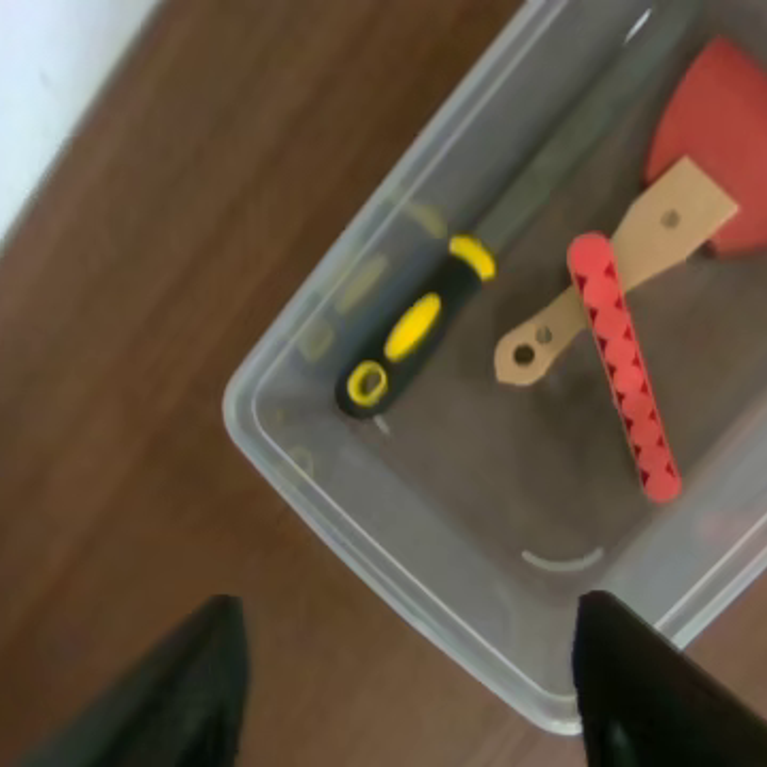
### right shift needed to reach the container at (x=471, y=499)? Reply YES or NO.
YES.

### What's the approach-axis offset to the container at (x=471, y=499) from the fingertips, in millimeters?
218 mm.

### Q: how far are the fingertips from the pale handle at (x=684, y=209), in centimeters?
26.9 cm.

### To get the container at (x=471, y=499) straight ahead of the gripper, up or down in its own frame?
Down.

